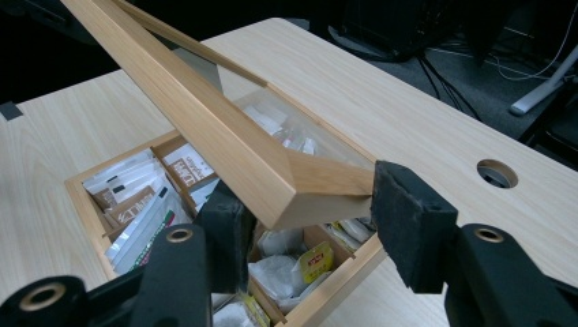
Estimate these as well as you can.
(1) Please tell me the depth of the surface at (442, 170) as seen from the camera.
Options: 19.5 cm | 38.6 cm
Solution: 38.6 cm
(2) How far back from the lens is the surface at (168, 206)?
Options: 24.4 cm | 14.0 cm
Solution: 24.4 cm
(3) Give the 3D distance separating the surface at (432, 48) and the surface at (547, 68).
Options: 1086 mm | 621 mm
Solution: 621 mm
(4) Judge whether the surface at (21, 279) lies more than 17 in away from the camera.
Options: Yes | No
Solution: No
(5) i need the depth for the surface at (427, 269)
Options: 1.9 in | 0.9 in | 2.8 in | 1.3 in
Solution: 2.8 in
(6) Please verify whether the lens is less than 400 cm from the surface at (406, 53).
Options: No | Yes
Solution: Yes
